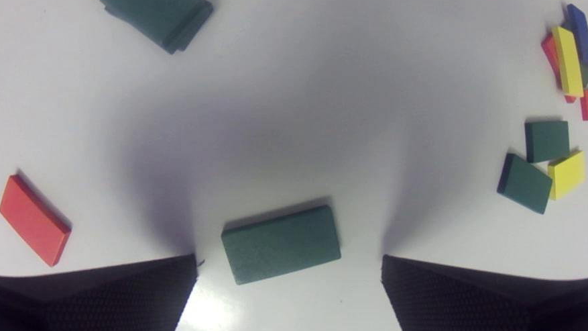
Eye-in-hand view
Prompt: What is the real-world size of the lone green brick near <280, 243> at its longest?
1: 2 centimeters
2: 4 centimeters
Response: 2

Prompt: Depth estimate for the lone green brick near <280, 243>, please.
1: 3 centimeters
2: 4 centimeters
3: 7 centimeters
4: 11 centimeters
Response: 4

